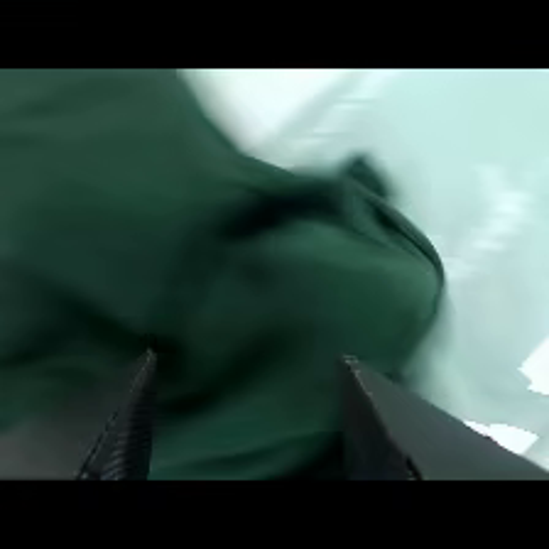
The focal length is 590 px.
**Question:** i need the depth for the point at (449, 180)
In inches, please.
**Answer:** 14.4

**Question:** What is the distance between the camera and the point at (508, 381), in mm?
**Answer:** 370

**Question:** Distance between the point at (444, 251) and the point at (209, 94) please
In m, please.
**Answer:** 0.171

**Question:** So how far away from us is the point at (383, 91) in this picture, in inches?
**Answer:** 14.5

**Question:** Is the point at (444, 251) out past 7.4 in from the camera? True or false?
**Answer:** true

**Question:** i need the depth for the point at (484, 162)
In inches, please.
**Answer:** 14.6

